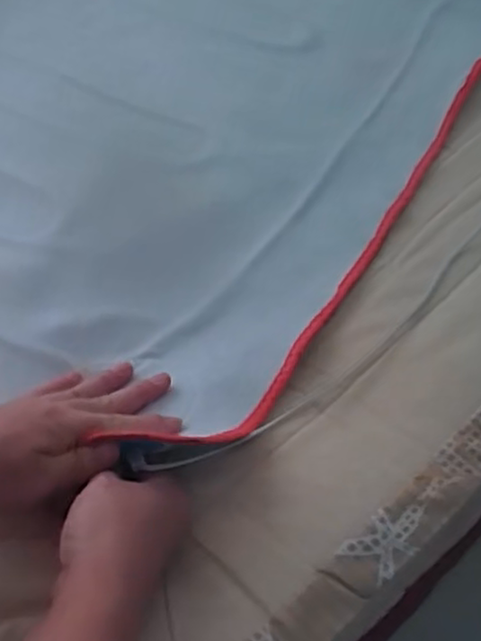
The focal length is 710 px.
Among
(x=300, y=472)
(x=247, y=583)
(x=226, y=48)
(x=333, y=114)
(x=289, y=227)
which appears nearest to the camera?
(x=247, y=583)

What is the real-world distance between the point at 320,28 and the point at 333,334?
394mm

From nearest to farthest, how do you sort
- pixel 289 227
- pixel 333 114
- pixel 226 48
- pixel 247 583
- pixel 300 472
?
1. pixel 247 583
2. pixel 300 472
3. pixel 289 227
4. pixel 333 114
5. pixel 226 48

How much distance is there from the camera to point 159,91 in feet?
2.367

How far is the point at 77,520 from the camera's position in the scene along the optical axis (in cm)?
39.7

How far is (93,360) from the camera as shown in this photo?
1.768 ft

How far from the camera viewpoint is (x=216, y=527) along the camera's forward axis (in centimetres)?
45.0

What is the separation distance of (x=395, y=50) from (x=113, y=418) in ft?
1.699

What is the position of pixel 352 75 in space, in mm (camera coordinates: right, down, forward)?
(113, -245, 714)

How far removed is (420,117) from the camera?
0.690 metres

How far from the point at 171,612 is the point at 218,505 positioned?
74mm

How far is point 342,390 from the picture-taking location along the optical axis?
20.29 inches

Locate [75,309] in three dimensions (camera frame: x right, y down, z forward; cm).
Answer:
(-13.0, -0.8, 56.2)

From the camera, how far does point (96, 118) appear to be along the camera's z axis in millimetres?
698

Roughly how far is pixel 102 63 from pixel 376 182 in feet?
1.059

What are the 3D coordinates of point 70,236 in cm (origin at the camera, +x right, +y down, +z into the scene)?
(-14.5, -7.1, 60.7)

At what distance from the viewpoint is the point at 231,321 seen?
0.558 metres

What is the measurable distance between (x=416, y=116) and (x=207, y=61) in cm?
22.7

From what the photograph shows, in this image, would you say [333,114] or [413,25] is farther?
[413,25]

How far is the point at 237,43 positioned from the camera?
760 mm

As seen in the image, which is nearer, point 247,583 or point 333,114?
point 247,583

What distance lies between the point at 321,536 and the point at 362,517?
2.9 cm
